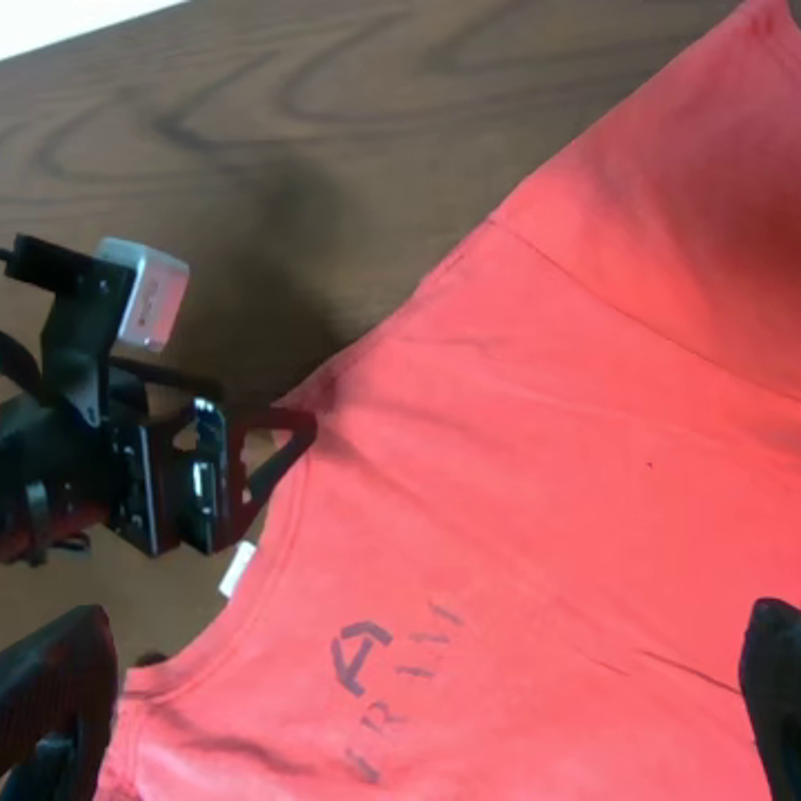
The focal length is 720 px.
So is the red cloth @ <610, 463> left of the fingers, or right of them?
right
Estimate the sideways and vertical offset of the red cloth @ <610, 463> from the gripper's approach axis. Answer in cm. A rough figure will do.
right by 9 centimetres / down by 11 centimetres
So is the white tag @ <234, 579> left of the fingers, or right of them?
left
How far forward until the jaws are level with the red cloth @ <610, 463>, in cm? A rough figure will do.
25 centimetres
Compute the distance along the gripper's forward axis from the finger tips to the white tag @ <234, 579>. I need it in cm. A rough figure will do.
26 centimetres
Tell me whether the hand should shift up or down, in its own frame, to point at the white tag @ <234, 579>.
down
